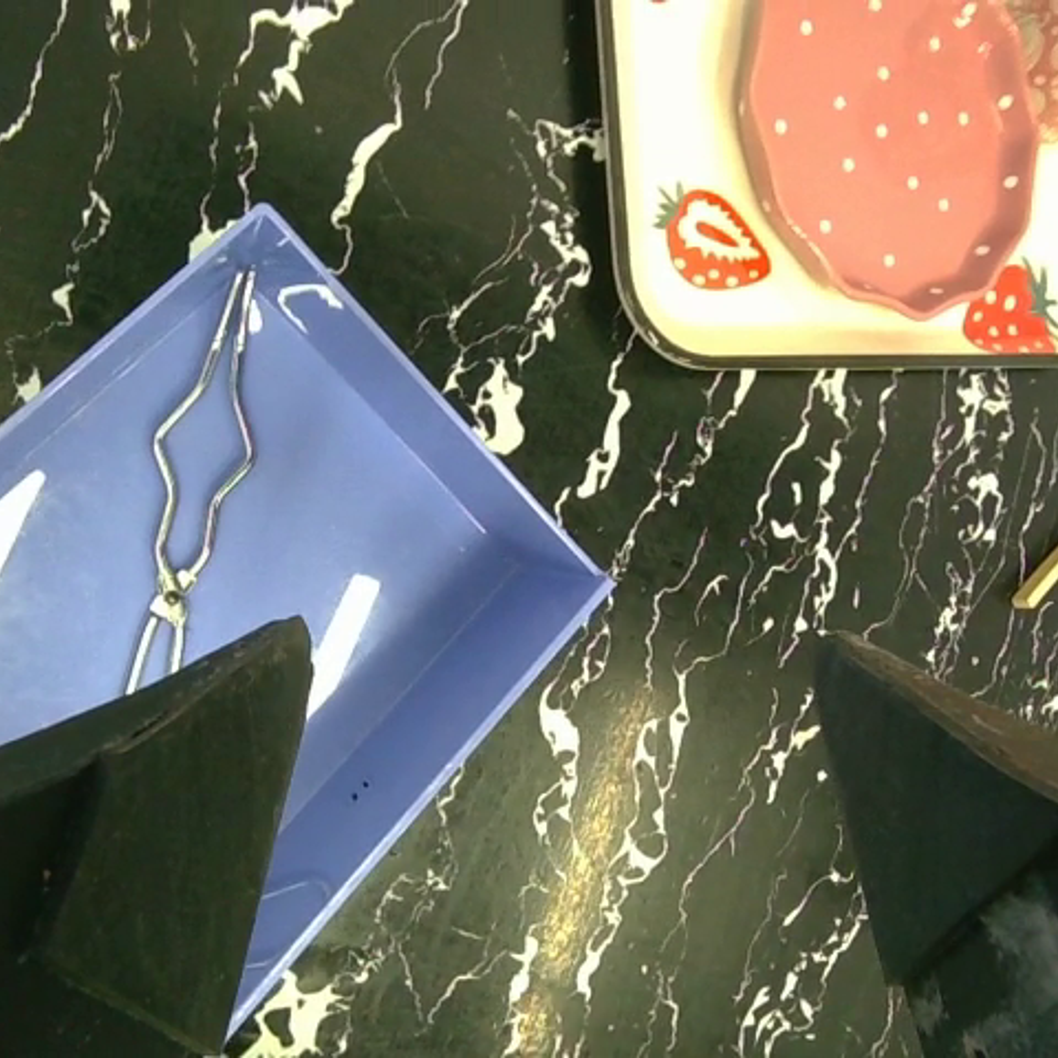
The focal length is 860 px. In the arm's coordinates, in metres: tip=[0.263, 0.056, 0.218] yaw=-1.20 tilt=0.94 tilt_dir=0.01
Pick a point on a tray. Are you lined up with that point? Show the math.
Tray: pixel (375, 523)
Where the gripper would land if it went straight down: (335, 577)
Error right in the picture ≈ 0.015 m
Error up in the picture ≈ 0.022 m
Picture right, in the arm's axes = (cos(yaw), sin(yaw)) = (cos(-1.20), sin(-1.20)) = (0.362, -0.932)
Picture up, in the arm's axes = (-sin(yaw), cos(yaw)) = (0.932, 0.362)
Move = error right × picture right + error up × picture up = 0.015 × (0.362, -0.932) + 0.022 × (0.932, 0.362) = (0.026, -0.006) m
Goal = tip + move = (0.263, 0.056) + (0.026, -0.006) = (0.289, 0.050) m
Length of the move = √(0.026² + (-0.006)²) = 0.027 m
Lined up (within 0.02 m)? 0.027 ≥ 0.02, so no
